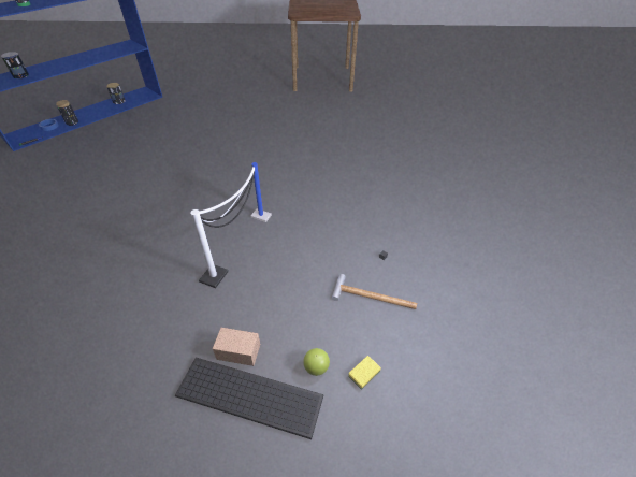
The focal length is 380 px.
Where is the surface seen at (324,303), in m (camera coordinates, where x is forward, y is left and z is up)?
(1.412, -0.026, -0.241)

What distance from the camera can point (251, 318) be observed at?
136.4cm

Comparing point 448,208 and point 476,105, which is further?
point 476,105

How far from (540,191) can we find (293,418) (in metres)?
1.59

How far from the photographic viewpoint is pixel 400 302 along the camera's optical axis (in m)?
1.39

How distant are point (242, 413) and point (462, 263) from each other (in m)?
1.00

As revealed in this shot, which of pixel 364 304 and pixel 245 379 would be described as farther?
pixel 364 304

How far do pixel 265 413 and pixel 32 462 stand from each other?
0.64 metres

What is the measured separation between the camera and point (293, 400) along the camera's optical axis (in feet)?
3.77

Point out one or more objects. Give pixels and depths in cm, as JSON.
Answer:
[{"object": "box", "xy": [236, 346], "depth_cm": 120.7}, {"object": "hammer", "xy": [367, 294], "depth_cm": 141.4}, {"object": "keyboard", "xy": [251, 398], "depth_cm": 115.4}, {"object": "sponge", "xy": [364, 372], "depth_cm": 120.5}]

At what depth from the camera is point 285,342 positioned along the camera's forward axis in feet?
4.27

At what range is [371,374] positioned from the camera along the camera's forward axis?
3.939 ft

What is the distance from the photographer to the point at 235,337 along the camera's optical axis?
122.8cm

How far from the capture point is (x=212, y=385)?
46.43 inches

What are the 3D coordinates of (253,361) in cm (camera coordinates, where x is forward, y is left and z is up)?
(122.2, 20.8, -39.4)

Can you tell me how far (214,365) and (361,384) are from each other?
47.0 cm

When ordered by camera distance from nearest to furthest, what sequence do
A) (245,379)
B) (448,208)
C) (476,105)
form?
(245,379) < (448,208) < (476,105)

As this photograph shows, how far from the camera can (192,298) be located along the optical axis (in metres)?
1.42
